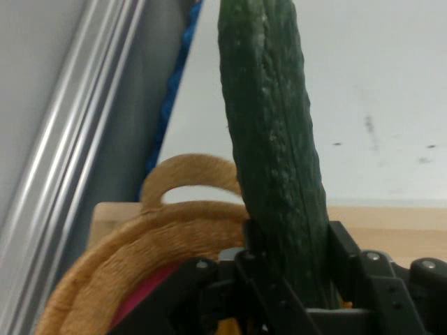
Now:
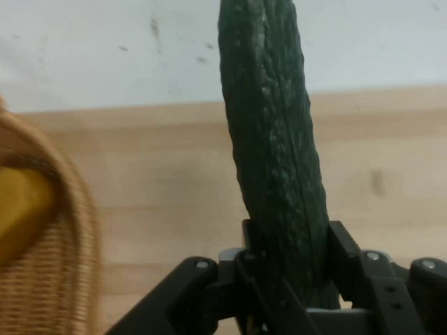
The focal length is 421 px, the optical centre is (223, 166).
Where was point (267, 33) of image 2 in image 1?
moved
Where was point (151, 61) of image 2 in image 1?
[374, 157]
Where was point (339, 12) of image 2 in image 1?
out of view
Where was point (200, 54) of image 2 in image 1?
[427, 154]
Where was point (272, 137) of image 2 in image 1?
moved
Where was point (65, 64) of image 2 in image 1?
hidden
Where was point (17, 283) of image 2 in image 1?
out of view
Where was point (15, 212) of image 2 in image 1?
hidden
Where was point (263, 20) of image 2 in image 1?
moved
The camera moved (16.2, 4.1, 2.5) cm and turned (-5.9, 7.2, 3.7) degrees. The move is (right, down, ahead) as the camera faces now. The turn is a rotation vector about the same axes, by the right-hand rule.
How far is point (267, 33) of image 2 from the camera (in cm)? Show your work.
Match in image 1: it moved, so can't triangulate
Estimated depth ≈ 14.5 cm
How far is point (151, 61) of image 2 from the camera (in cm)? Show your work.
Match in image 1: (374, 157)
Lens distortion: small
Without the rotation = (374, 157) rotated by (5.9, -7.2, -3.7) degrees = (315, 107)
Shift in x = 315 - 151 = 164 px
Pixels from centre = 315 - 223 = 92 px
Depth = (focal length × move right - pixels from centre × move ahead) / shift = (421 × 16.2 - 92 × 2.5) / 164 = (6820.2 - 230) / 164 = 6590.2 / 164 = 40.2 cm
